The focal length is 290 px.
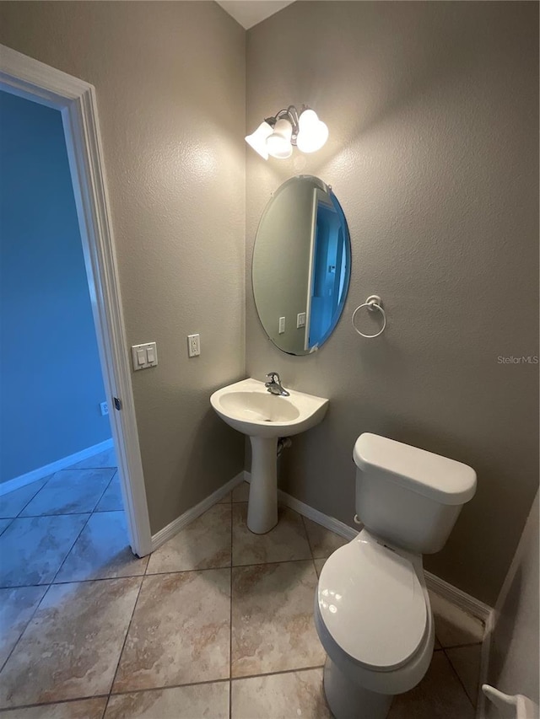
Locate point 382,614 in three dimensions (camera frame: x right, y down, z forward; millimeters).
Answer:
(338, 768, 882)

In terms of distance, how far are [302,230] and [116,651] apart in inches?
77.0

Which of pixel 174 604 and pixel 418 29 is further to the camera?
pixel 174 604

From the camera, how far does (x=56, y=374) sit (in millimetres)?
2098

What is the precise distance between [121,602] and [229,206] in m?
1.94

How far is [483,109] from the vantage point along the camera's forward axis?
37.7 inches

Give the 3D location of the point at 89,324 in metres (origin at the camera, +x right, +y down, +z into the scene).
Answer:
(-1.35, -0.26, 2.19)

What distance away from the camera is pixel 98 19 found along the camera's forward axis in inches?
37.3

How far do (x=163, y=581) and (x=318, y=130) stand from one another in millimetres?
2119

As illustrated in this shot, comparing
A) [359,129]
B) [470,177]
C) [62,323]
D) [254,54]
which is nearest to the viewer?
[470,177]

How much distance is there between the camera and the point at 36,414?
2.04 metres

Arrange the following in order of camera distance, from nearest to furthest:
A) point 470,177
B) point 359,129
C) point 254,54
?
point 470,177
point 359,129
point 254,54

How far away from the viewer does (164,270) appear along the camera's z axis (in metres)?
1.31

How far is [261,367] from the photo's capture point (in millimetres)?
1769

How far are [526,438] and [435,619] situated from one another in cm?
90

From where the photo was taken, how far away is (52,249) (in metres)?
1.94

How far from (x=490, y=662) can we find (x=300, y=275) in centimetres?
175

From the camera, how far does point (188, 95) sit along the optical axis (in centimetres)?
125

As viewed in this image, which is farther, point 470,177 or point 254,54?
point 254,54

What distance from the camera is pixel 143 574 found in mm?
1430

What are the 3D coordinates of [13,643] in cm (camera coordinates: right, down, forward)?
(-101, 111, 115)

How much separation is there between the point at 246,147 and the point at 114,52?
68cm

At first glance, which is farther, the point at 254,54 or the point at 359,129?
the point at 254,54
